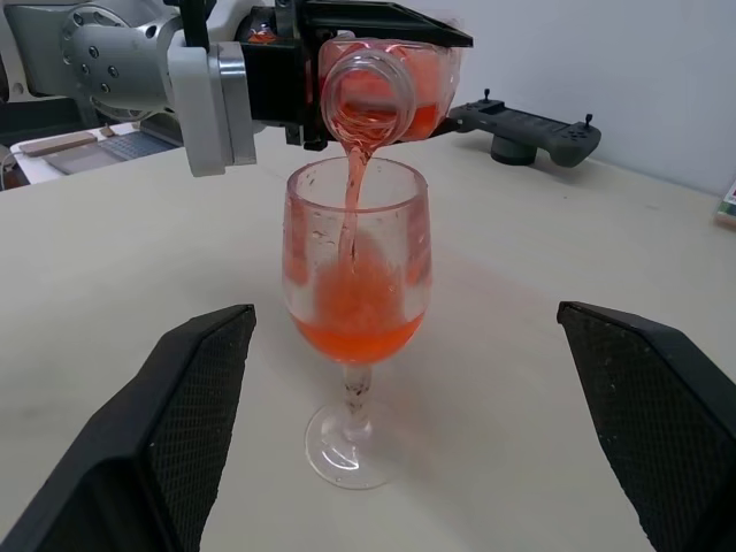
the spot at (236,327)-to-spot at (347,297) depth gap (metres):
0.092
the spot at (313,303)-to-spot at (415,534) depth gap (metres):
0.048
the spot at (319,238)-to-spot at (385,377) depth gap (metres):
0.152
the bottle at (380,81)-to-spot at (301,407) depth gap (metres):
0.129
